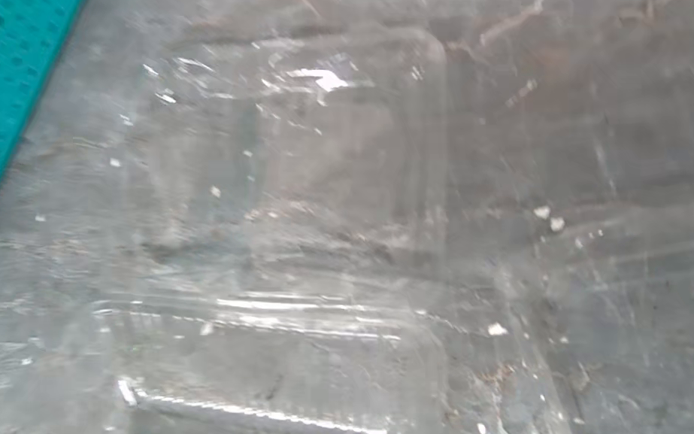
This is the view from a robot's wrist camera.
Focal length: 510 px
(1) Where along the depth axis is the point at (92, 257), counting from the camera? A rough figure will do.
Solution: 28 centimetres
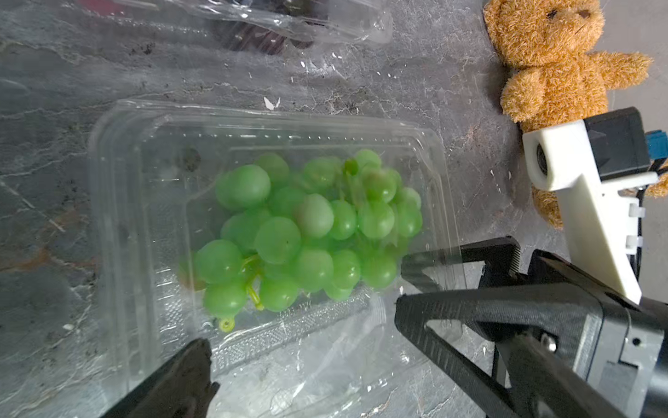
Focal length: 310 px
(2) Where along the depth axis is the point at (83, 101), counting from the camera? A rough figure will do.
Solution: 15 centimetres
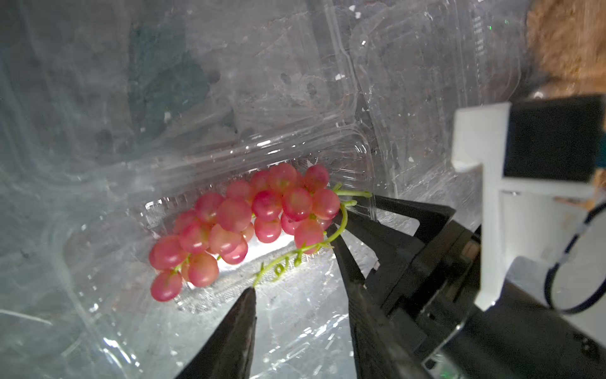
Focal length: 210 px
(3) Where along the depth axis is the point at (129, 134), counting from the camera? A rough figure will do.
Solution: 13 centimetres
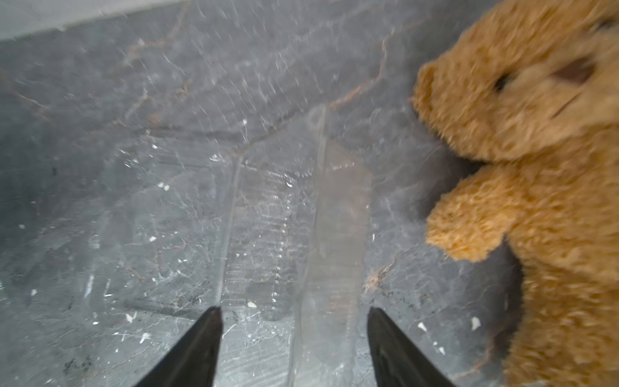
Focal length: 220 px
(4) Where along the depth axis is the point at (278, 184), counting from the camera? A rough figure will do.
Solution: 23 centimetres
